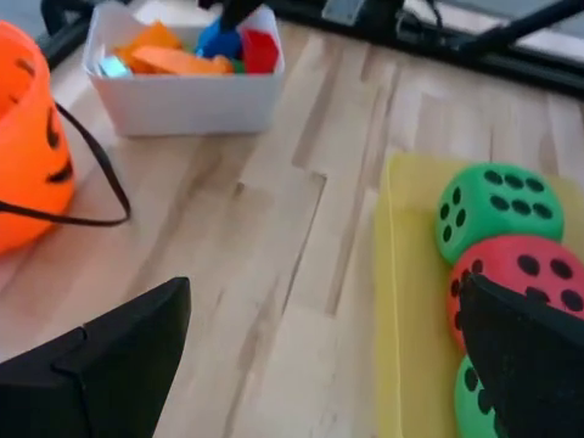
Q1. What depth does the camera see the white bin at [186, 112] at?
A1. 16.4 in, roughly.

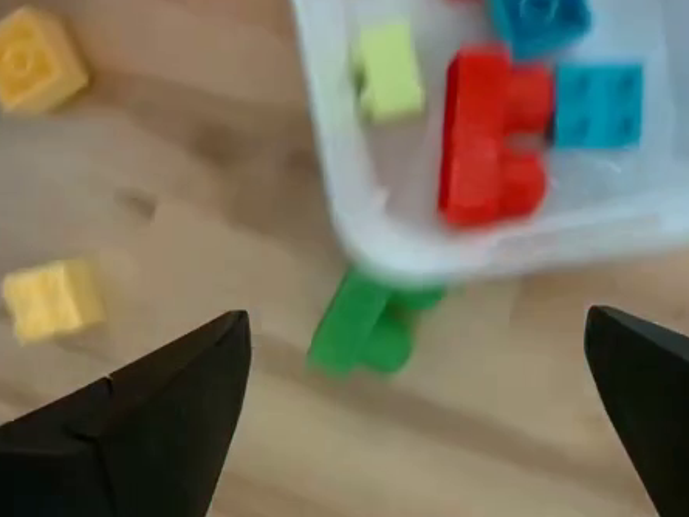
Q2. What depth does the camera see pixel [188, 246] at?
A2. 9.7 in, roughly.

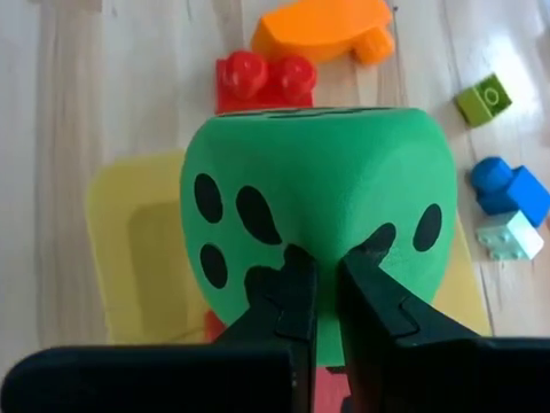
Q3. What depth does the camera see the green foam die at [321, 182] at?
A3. 3.7 in, roughly.

